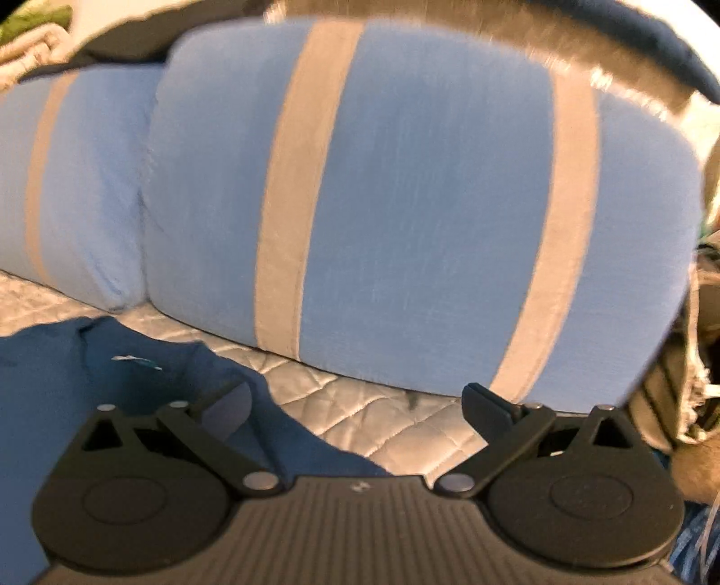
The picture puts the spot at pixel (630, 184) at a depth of 0.192 metres.
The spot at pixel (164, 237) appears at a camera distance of 0.273 metres.
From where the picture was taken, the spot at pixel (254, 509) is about 0.048 metres away.
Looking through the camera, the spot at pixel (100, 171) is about 0.262 metres away.
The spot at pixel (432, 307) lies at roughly 0.252 metres from the camera.
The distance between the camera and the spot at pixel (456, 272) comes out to 0.239 metres.
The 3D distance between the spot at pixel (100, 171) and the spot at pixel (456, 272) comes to 0.374 metres.
